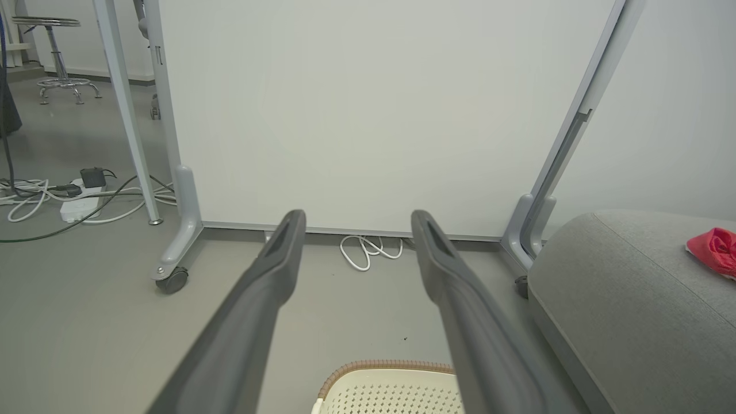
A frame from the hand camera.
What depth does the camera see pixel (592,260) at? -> The distance between the lens and pixel (592,260) is 0.511 metres.
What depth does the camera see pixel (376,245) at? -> The distance between the lens and pixel (376,245) is 0.908 metres.
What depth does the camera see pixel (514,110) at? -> The distance between the lens and pixel (514,110) is 0.699 metres.
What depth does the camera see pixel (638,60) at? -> The distance between the lens and pixel (638,60) is 0.652 metres.
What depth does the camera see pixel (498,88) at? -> The distance between the lens and pixel (498,88) is 0.668 metres.
